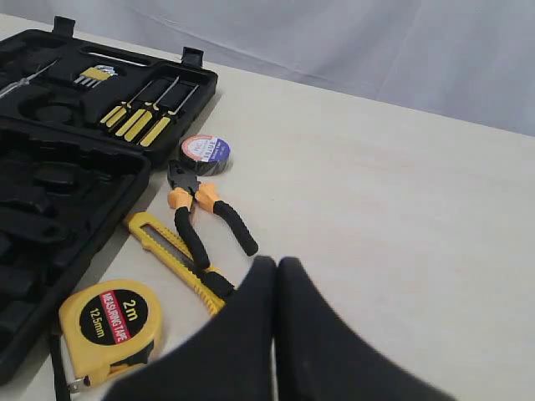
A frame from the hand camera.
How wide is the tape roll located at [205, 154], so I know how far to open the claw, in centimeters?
5.1 centimeters, roughly.

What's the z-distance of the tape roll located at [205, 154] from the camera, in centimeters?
42.7 centimeters, roughly.

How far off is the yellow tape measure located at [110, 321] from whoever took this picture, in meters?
Approximately 0.263 meters.

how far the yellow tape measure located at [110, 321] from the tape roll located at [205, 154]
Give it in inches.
~8.1 inches

